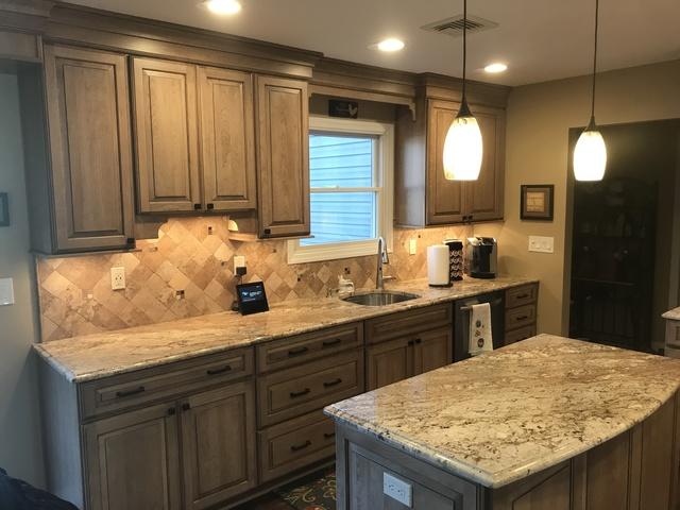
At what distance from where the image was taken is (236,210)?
126 inches

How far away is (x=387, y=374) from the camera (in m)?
3.62

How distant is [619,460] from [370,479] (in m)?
0.92

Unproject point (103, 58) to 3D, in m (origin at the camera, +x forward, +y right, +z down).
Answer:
(2.65, -1.12, -0.93)

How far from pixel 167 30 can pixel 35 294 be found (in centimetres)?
147

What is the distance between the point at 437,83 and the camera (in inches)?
166

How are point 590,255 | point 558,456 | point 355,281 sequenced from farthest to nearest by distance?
point 590,255 → point 355,281 → point 558,456

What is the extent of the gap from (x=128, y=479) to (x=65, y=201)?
129 cm

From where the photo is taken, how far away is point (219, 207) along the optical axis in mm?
3102

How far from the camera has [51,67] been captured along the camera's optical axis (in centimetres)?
250

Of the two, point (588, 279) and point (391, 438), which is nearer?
point (391, 438)

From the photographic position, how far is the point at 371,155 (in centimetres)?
441

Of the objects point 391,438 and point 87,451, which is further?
point 87,451

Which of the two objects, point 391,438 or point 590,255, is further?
point 590,255

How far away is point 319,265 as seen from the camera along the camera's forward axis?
158 inches

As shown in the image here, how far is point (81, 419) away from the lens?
7.75 ft

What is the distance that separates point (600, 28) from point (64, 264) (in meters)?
3.09

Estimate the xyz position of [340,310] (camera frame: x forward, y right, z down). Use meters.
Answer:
(3.55, 0.00, 0.35)

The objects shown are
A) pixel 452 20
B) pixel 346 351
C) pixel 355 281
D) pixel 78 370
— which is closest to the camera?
pixel 78 370

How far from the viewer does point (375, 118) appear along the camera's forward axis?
4.33 m

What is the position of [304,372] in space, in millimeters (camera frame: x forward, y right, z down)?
(3164, -201, 662)

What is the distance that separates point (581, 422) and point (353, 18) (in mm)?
2091

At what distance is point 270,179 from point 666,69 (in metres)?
2.82
